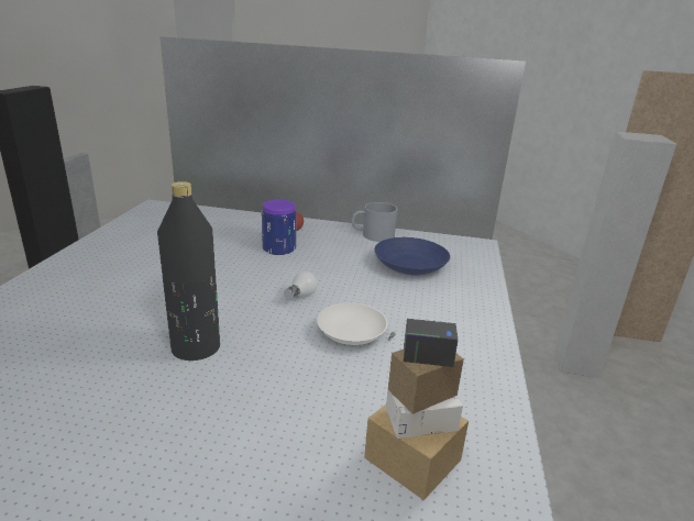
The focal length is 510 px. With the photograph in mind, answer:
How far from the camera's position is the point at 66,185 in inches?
102.19

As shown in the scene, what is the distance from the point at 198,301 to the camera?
0.865 meters

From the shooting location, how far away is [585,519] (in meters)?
1.756

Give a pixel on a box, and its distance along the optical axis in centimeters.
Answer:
[422, 381], 62.7 centimeters

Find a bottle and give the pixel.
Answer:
(188, 277)

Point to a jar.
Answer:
[278,226]

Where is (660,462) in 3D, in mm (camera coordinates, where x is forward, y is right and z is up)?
(2007, 1229, -791)

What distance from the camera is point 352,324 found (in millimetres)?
1036

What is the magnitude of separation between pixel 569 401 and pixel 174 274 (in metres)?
2.043

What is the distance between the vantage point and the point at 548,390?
2366mm

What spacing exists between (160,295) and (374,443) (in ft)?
2.056

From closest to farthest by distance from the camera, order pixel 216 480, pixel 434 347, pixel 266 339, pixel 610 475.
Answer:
pixel 434 347 → pixel 216 480 → pixel 266 339 → pixel 610 475

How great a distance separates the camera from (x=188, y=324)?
2.878 ft

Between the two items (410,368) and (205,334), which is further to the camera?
(205,334)

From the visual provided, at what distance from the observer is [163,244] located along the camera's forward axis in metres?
0.822

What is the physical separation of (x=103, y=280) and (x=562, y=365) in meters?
2.117

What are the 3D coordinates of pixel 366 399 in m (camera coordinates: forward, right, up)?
(0.842, 0.033, -0.229)

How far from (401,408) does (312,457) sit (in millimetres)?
166

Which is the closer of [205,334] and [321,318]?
[205,334]

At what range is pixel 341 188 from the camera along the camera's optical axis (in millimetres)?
1717
